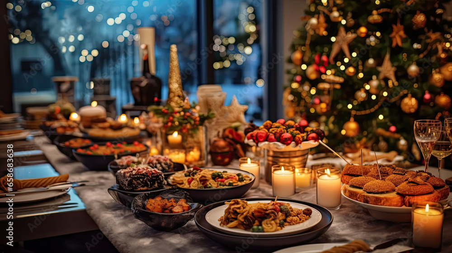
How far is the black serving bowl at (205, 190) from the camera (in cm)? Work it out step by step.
Edge pixels: (166, 180), (254, 181)
Actual span ≈ 32.2 cm
Span in pixels = √((254 − 166)² + (181 − 180)²) = 88 px
Focal length ≈ 380 px
Depth = focal length × actual span / span in pixels = 380 × 32.2 / 88 = 139.0 cm
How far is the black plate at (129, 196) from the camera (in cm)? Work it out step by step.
Edge pixels: (111, 186), (169, 189)
Actual span ≈ 21.3 cm
Span in pixels = √((169 − 111)² + (189 − 186)²) = 58 px
Depth = focal length × actual span / span in pixels = 380 × 21.3 / 58 = 139.6 cm
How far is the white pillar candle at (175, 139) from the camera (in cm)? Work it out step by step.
Edge pixels: (174, 131), (174, 146)
Actual span ≈ 7.7 cm
Span in pixels = 146 − 131 = 15 px
Depth = focal length × actual span / span in pixels = 380 × 7.7 / 15 = 195.1 cm
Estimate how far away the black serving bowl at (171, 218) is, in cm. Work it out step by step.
Edge pixels: (135, 217), (202, 205)
Actual span ≈ 21.1 cm
Span in pixels = √((202 − 135)² + (217 − 205)²) = 68 px
Depth = focal length × actual span / span in pixels = 380 × 21.1 / 68 = 117.9 cm
